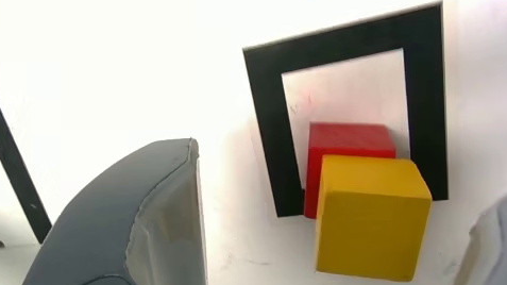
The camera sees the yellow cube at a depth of 16.4 centimetres.
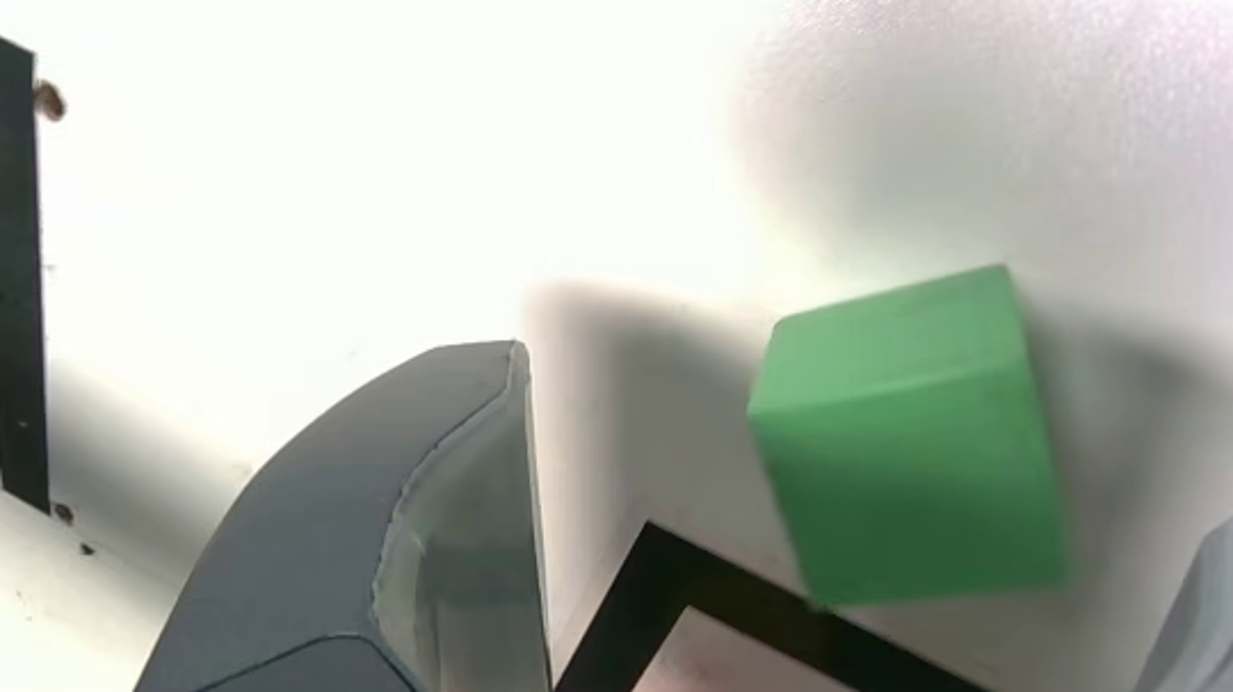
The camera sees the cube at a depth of 13.2 centimetres.
